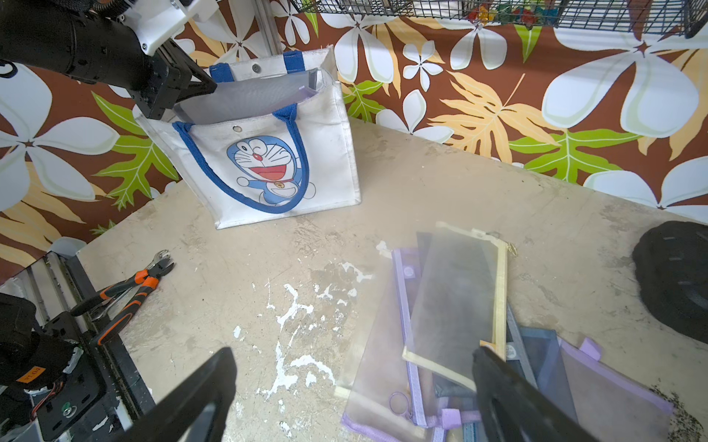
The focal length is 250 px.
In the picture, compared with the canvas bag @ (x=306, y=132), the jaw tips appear lower.
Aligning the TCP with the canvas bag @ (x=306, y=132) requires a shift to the left.
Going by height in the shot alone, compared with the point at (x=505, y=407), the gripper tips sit higher.
